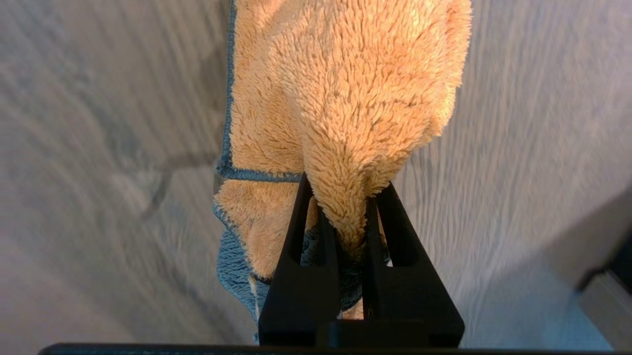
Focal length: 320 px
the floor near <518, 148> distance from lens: 23.0 cm
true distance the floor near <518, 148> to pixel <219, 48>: 21.5 cm
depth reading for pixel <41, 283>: 24.3 cm
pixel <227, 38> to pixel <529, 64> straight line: 17.9 cm
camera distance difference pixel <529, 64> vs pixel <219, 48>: 3.3 cm
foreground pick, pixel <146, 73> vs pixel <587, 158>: pixel <146, 73>
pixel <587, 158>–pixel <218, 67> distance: 28.4 cm
